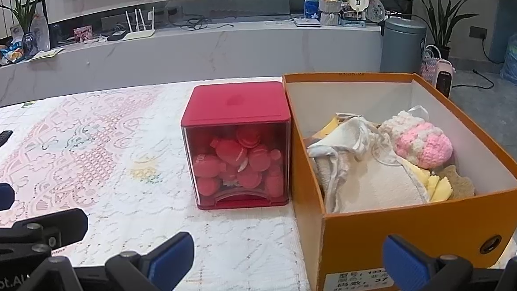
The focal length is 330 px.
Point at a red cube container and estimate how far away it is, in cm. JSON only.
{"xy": [238, 126], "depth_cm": 34.1}
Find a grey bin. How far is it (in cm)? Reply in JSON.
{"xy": [403, 47], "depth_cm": 160.5}
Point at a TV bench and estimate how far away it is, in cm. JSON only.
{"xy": [207, 56], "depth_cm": 176.7}
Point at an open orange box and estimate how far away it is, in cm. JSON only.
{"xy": [418, 223], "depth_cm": 24.4}
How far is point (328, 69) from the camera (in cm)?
186.3
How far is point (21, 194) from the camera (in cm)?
38.7
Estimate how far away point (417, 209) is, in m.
0.235
